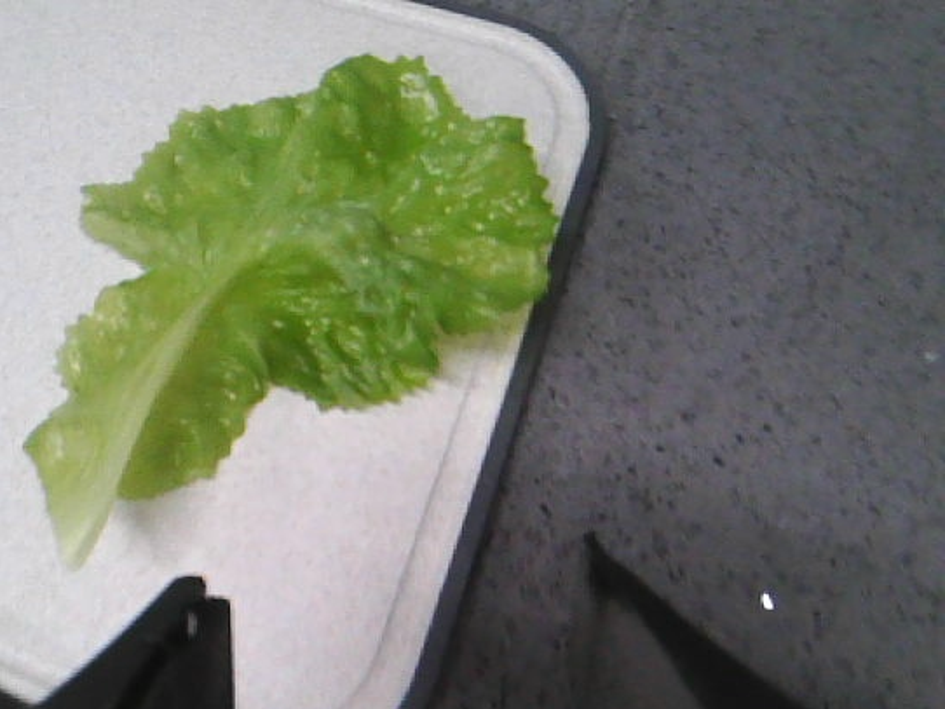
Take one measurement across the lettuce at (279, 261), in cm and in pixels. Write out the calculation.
Real span ≈ 13.9 cm
Edges: (60, 375), (523, 135)
Span in pixels = sqrt((523 - 60)^2 + (375 - 135)^2) = 522 px
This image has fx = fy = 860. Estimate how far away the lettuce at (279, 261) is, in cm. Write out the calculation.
Depth = focal length * real span / span in pixels = 860 * 13.9 / 522 = 22.9 cm
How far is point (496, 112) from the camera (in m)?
0.268
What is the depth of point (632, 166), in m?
0.269
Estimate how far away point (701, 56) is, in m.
0.285
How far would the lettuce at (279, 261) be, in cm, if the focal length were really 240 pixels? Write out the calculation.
Depth = focal length * real span / span in pixels = 240 * 13.9 / 522 = 6.4 cm
